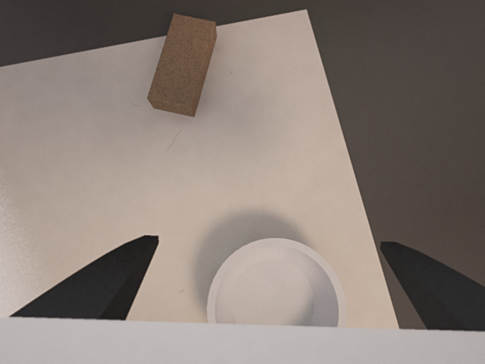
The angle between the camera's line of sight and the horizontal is 78°.
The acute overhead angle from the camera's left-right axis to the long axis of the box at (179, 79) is 77°.
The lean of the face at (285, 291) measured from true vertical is 90°.
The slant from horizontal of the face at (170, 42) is 0°.
